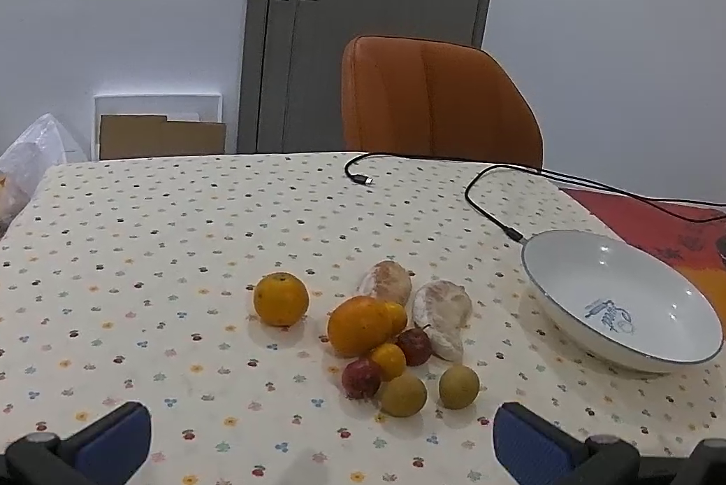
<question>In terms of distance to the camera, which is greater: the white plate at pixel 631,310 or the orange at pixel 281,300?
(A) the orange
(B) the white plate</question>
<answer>(B) the white plate</answer>
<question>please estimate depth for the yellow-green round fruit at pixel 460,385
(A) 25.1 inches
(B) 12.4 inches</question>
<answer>(B) 12.4 inches</answer>
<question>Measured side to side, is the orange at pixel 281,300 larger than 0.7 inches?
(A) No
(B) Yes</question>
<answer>(B) Yes</answer>
